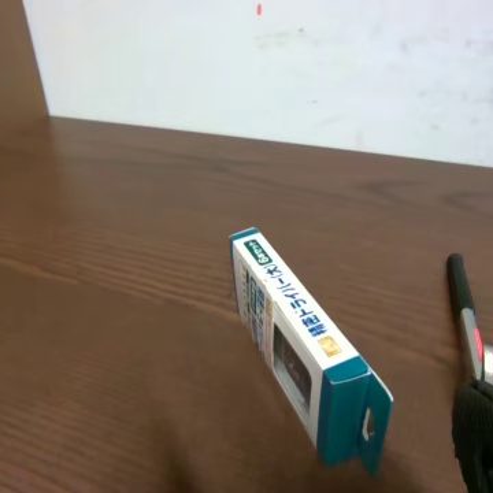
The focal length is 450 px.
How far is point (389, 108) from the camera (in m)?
0.557
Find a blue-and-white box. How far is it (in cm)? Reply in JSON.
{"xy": [306, 336], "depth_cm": 22.7}
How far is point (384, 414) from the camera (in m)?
0.209
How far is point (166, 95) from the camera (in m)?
0.646
